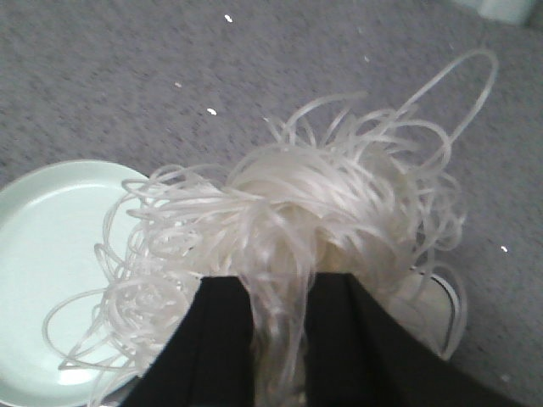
[request] Depth comparison between the plate at column 51, row 254 and the vermicelli at column 314, row 220: which is farther? Answer in a sentence.
[reply] Of the plate at column 51, row 254 and the vermicelli at column 314, row 220, the one sitting further away is the plate.
[request] Depth comparison between the point at column 321, row 310 and the point at column 534, row 94: which is farther? Answer in a sentence.
[reply] Of the point at column 321, row 310 and the point at column 534, row 94, the one sitting further away is the point at column 534, row 94.
[request] Depth comparison between the point at column 449, row 77 and the point at column 445, row 187: which is farther? Answer in a sentence.
[reply] Of the point at column 449, row 77 and the point at column 445, row 187, the one sitting further away is the point at column 449, row 77.
